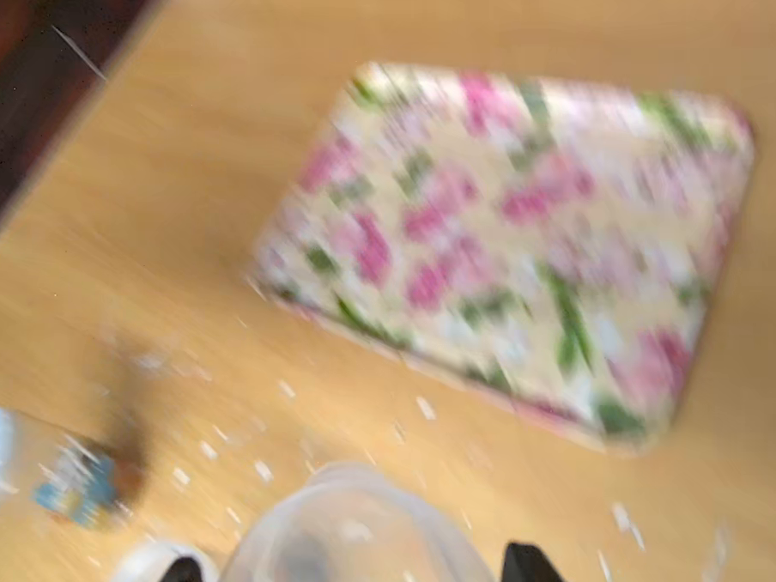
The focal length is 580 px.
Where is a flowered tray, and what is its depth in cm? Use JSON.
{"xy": [503, 220], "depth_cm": 39.4}
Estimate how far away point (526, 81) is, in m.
0.443
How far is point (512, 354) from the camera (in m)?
0.350
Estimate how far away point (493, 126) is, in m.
0.433
